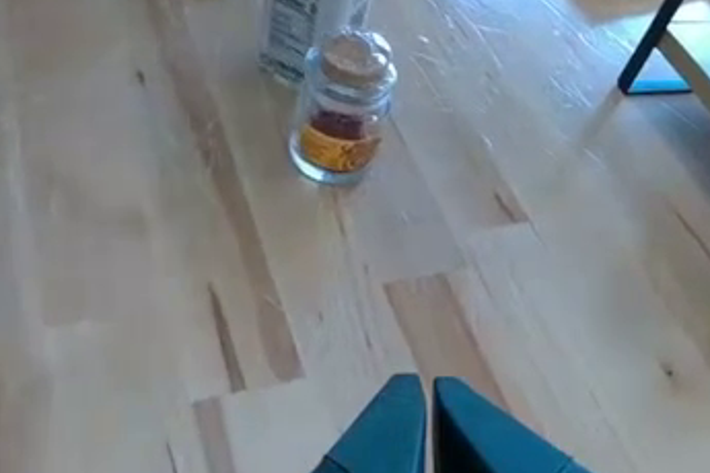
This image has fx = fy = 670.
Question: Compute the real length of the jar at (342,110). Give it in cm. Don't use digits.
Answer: Seven centimetres.

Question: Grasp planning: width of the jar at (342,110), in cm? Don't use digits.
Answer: Four centimetres.

